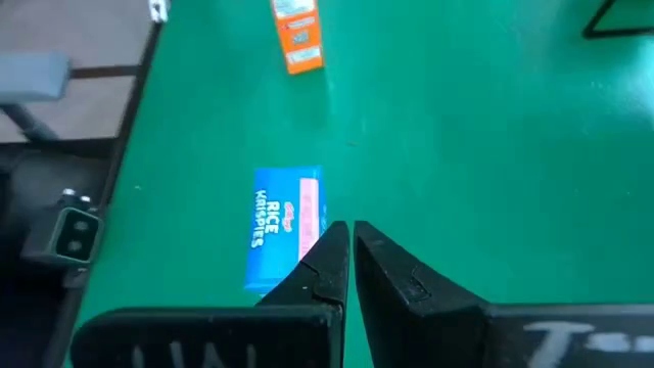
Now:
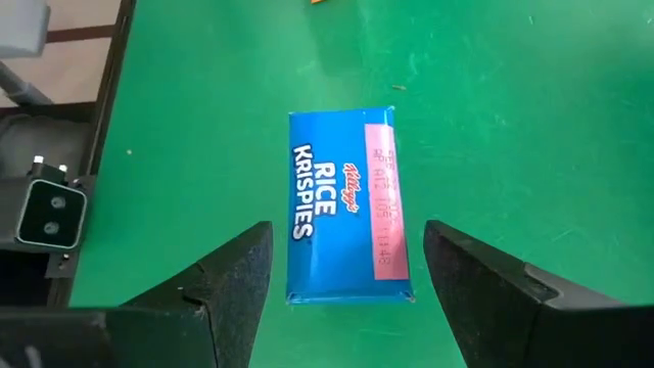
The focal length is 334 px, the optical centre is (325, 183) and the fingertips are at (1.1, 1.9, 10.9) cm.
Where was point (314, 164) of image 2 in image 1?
[267, 201]
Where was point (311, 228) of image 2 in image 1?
[262, 241]
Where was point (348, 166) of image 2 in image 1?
[288, 203]
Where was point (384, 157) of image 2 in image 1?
[311, 199]
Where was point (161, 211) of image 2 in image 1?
[159, 233]
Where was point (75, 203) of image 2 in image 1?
[92, 227]
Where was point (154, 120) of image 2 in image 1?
[159, 163]
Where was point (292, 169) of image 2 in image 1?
[253, 204]
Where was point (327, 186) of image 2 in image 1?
[274, 216]
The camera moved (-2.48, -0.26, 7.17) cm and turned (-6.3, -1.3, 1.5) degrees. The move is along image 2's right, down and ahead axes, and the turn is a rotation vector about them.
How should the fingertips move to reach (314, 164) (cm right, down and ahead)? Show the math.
Match in image 1: (267, 201)
Lens distortion: small
With the camera's turn undone = (267, 201) rotated by (6.3, 1.3, -1.5) degrees = (275, 166)
Shift in x = 275 - 314 = -39 px
Pixels from centre = 275 - 325 = -50 px
Depth = (focal length · move right - pixels from centre · move ahead) / shift = (334 · (-2.48) - (-50) · 7.17) / (-39) = (-828.32 - (-358.5)) / (-39) = -469.82 / (-39) = 12.0 cm
Right of the camera = (x - centre x) · depth / focal length = (314 - 325) · 12.0 / 334 = -0.4 cm
Down from the camera = (y - centre y) · depth / focal length = (164 - 183) · 12.0 / 334 = -0.7 cm
Offset = (right, down, depth) - fingertips = (-0.4, -0.7, 12.0) - (1.1, 1.9, 10.9) = (-1.5, -2.6, 1.1) cm
Between the fingers? no
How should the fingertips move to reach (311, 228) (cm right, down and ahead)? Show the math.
Match in image 1: (262, 241)
Lens distortion: small
With the camera's turn undone = (262, 241) rotated by (6.3, 1.3, -1.5) degrees = (272, 205)
Shift in x = 272 - 311 = -39 px
Pixels from centre = 272 - 325 = -53 px
Depth = (focal length · move right - pixels from centre · move ahead) / shift = (334 · (-2.48) - (-53) · 7.17) / (-39) = (-828.32 - (-380.01)) / (-39) = -448.31 / (-39) = 11.5 cm
Right of the camera = (x - centre x) · depth / focal length = (311 - 325) · 11.5 / 334 = -0.5 cm
Down from the camera = (y - centre y) · depth / focal length = (228 - 183) · 11.5 / 334 = 1.5 cm
Offset = (right, down, depth) - fingertips = (-0.5, 1.5, 11.5) - (1.1, 1.9, 10.9) = (-1.6, -0.4, 0.6) cm
Between the fingers? maybe
